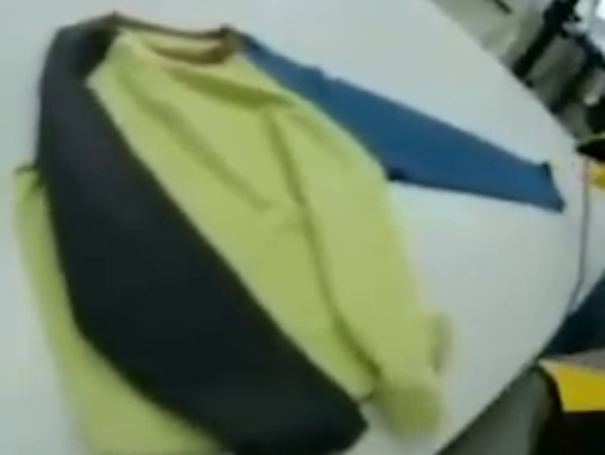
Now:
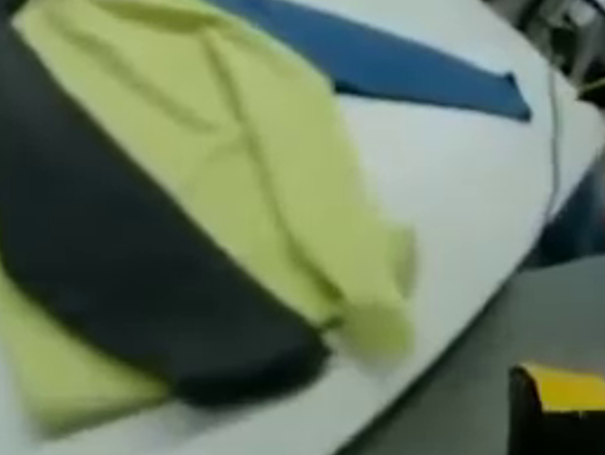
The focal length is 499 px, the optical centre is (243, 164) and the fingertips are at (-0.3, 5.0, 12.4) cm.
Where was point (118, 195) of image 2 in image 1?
[183, 264]
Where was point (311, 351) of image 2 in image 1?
[350, 421]
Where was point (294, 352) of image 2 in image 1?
[335, 422]
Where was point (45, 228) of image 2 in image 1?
[117, 291]
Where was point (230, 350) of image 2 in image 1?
[278, 415]
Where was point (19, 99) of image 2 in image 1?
[94, 161]
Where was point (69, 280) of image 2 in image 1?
[135, 341]
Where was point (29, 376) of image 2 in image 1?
[92, 425]
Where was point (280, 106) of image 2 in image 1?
[336, 190]
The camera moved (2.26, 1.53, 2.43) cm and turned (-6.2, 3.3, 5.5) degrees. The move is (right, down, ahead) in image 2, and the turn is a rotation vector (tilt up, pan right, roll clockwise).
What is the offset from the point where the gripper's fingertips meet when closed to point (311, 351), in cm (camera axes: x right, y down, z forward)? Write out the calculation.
Match in image 1: (350, 421)
Lens distortion: too large to triangulate
Depth ≈ 24.3 cm
Right of the camera ≈ 3.5 cm
Down from the camera ≈ 9.7 cm
From the fingertips = (right, down, depth) - fingertips = (3.5, 9.7, 24.3) - (-0.3, 5.0, 12.4) = (3.8, 4.7, 11.9) cm
Between the fingers? no
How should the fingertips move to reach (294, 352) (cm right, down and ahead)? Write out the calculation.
Match in image 1: (335, 422)
Lens distortion: too large to triangulate
Depth ≈ 23.8 cm
Right of the camera ≈ 2.5 cm
Down from the camera ≈ 9.5 cm
From the fingertips = (right, down, depth) - fingertips = (2.5, 9.5, 23.8) - (-0.3, 5.0, 12.4) = (2.8, 4.5, 11.4) cm
Between the fingers? no
